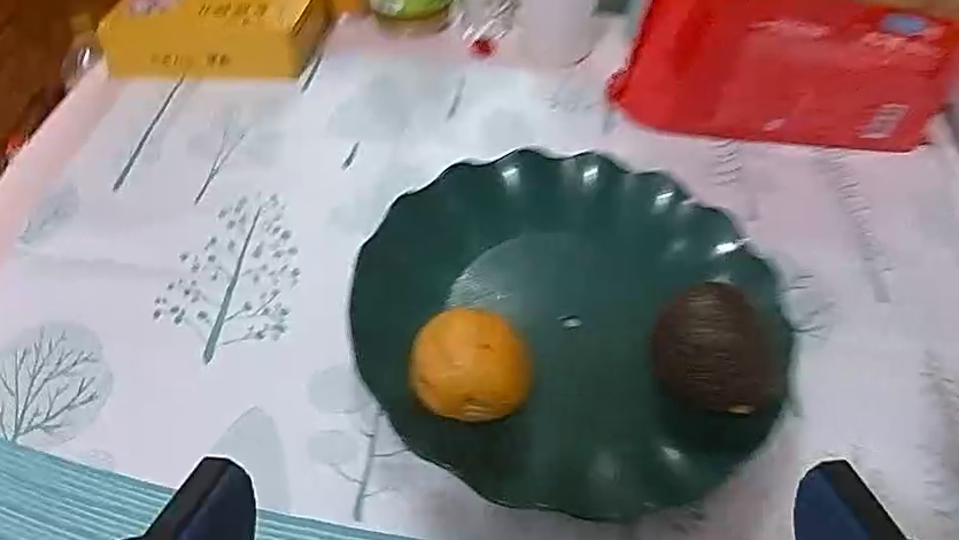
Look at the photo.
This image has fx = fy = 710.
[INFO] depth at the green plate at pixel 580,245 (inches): 16.5
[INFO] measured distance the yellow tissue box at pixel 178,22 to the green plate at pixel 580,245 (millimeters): 357
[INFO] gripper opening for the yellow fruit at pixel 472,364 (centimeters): 5.4
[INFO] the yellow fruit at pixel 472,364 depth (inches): 12.0
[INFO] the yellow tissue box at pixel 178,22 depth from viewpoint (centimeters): 48.3
